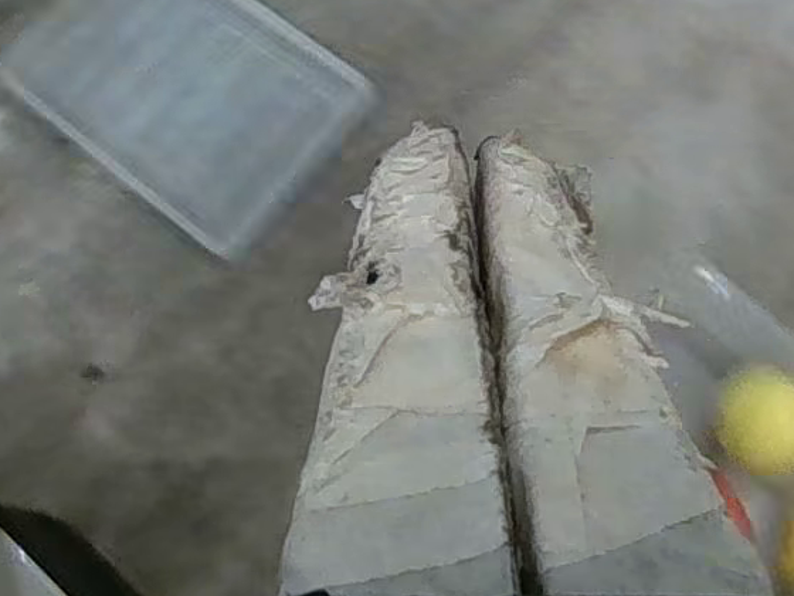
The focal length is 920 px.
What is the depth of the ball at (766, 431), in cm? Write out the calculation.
Actual size ≈ 6.7 cm
Opposite edges: (753, 474), (786, 374)
Apparent size = √((786 - 753)² + (474 - 374)²) = 105 px
Depth = focal length × actual size / apparent size = 920 × 6.7 / 105 = 58.7 cm
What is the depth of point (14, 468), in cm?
66.3
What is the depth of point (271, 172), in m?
0.720
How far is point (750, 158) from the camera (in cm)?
69.4
